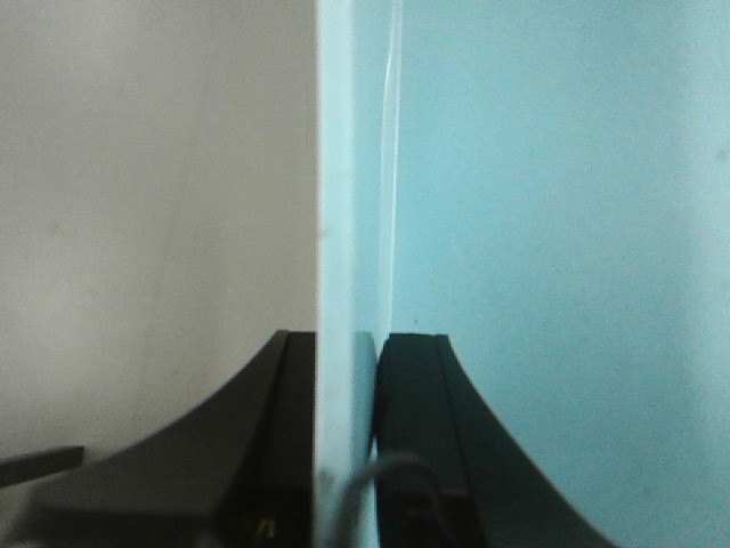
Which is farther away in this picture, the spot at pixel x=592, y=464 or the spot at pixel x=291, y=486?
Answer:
spot at pixel x=592, y=464
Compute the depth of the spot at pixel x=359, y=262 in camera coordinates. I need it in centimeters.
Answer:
13.3
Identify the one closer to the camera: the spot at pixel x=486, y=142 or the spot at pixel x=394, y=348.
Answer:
spot at pixel x=394, y=348
